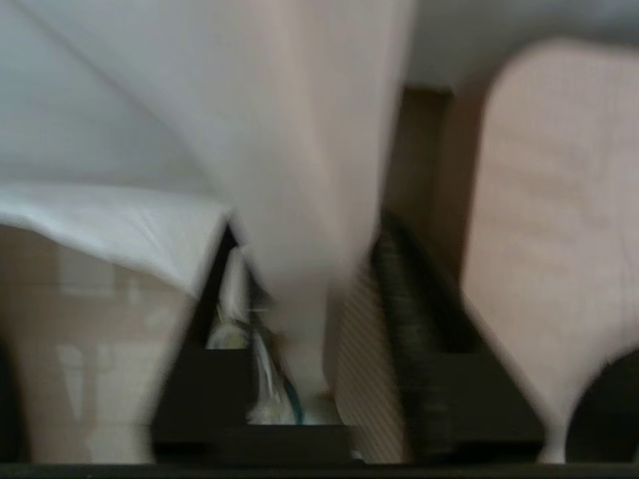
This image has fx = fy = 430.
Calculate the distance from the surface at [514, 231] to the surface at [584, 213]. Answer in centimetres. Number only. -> 2.4
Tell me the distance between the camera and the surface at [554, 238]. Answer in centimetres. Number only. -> 13.4
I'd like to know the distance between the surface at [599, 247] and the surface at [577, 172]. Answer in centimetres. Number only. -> 2.6
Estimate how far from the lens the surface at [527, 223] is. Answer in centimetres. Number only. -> 13.1
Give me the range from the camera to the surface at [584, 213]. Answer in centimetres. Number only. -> 13.5
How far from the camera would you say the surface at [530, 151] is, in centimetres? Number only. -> 12.8
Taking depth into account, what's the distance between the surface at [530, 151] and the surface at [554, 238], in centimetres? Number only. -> 2.8
